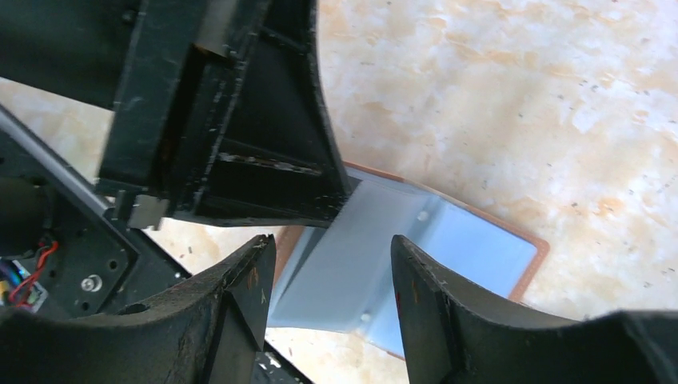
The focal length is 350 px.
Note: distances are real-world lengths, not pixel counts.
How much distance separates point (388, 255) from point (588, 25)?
19.1cm

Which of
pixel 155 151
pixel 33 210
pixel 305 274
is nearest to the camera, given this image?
pixel 155 151

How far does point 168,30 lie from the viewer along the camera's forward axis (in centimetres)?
7.3

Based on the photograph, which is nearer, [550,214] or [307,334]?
[550,214]

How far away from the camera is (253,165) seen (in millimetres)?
120

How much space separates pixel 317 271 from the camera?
16.5cm

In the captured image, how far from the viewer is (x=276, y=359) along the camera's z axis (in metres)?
0.245

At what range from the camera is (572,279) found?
209mm

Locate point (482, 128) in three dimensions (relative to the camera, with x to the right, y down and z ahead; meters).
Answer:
(0.093, -0.043, 0.223)

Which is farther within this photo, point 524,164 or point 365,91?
point 365,91

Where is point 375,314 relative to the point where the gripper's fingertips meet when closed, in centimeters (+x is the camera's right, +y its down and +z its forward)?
(2.6, 5.2, 5.9)

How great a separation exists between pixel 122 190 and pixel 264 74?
0.051 metres

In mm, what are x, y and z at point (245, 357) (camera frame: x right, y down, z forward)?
(-28, 49, 104)

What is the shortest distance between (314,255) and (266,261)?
0.106ft

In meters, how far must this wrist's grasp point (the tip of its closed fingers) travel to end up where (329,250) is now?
0.014

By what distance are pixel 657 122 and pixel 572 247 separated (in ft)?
0.292

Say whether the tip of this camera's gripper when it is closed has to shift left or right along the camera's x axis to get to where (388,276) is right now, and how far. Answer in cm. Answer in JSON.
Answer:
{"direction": "right", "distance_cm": 3.2}

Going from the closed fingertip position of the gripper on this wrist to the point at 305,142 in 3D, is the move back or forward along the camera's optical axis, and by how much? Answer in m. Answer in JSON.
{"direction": "back", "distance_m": 0.023}

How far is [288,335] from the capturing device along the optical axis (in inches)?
9.61

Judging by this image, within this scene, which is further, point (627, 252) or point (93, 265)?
point (93, 265)

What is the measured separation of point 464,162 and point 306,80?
0.148 m

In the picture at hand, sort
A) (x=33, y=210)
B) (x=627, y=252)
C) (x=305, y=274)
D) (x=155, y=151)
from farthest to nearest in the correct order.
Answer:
(x=33, y=210) → (x=627, y=252) → (x=305, y=274) → (x=155, y=151)

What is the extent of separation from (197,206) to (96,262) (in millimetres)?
222

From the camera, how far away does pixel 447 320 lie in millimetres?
74

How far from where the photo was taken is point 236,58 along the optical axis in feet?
0.281

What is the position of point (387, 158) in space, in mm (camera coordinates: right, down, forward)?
(33, -24, 235)

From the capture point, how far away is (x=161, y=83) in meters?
0.077
